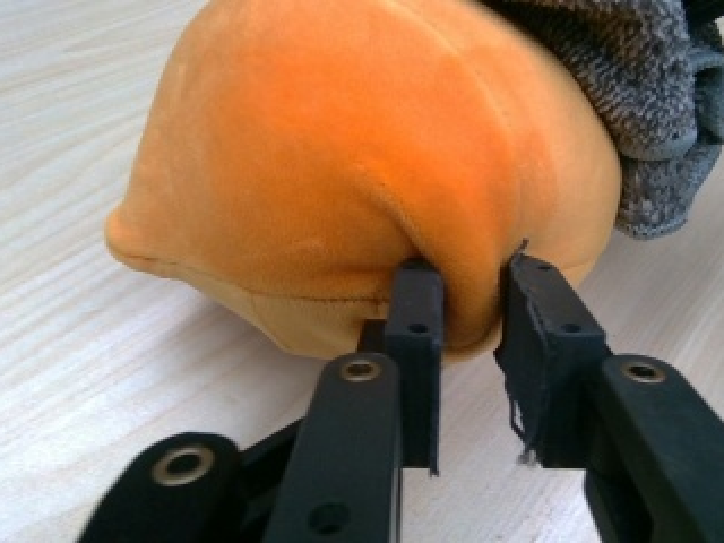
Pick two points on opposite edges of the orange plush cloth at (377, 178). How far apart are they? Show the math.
Real size ≈ 12.1 cm
Endpoints: (132, 178), (618, 178)
Size in pixels = 618 - 132 = 486 px
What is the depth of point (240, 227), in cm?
9.0
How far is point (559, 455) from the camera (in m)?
0.070
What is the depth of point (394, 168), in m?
0.083
